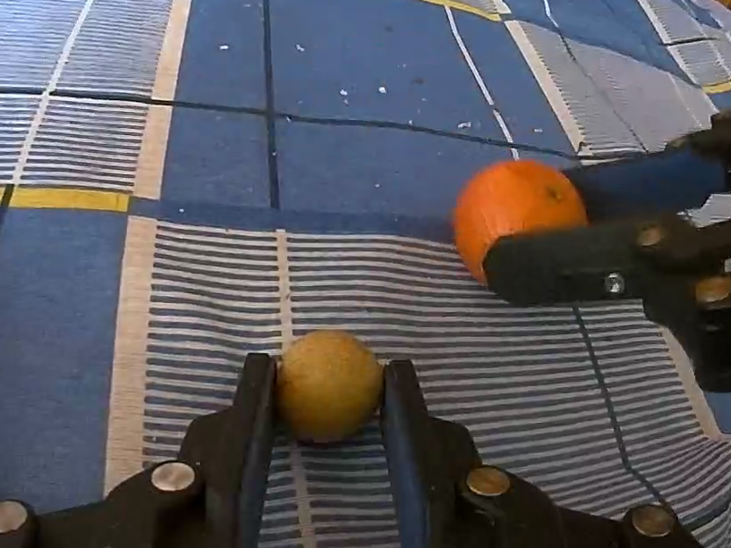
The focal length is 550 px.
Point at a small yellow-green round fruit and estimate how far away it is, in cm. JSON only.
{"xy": [329, 375], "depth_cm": 11.0}
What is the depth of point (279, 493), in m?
0.108
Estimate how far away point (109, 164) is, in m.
0.155
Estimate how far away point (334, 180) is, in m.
0.174
